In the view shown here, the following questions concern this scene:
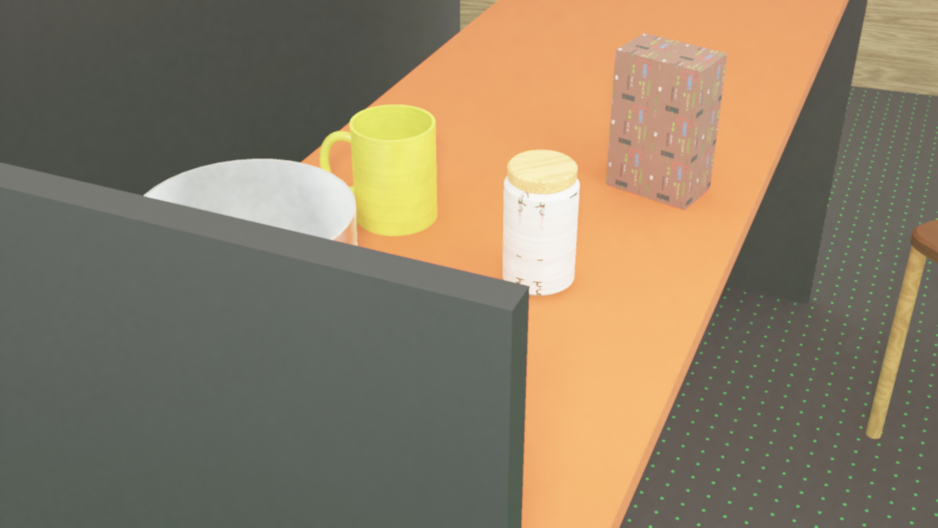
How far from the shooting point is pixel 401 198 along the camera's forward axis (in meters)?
1.168

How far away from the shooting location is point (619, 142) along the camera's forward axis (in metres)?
1.249

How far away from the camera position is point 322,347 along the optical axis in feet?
1.675

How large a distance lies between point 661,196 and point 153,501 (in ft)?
2.496

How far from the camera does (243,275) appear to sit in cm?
50.8

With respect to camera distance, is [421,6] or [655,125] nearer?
[655,125]

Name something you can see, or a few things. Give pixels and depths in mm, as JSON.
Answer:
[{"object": "jar", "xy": [540, 221], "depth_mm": 1042}, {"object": "mug", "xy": [391, 168], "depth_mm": 1148}]

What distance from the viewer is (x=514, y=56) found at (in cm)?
161.3

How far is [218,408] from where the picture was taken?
563 millimetres

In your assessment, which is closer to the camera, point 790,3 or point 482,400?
point 482,400

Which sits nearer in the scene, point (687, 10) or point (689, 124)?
point (689, 124)

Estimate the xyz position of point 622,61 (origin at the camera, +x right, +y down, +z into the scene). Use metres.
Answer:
(0.164, -0.216, 1.200)

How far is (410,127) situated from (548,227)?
246 millimetres

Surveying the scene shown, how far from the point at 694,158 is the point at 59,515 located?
771 mm

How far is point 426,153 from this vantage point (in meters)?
1.160

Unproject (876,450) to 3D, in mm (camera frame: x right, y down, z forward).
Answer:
(788, 360, 2170)

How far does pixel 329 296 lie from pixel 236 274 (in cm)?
4.8

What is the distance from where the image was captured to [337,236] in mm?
967
